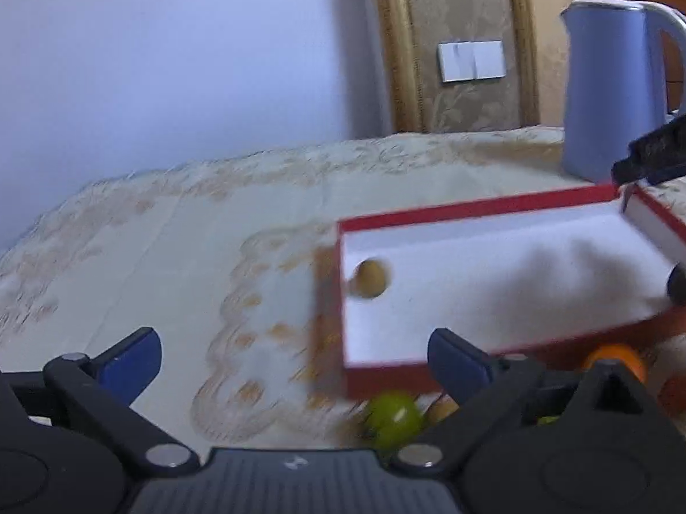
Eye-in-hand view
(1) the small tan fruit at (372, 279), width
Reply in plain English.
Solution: Probably around 2.9cm.
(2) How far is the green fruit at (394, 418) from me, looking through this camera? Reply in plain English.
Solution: 19.2cm, roughly.
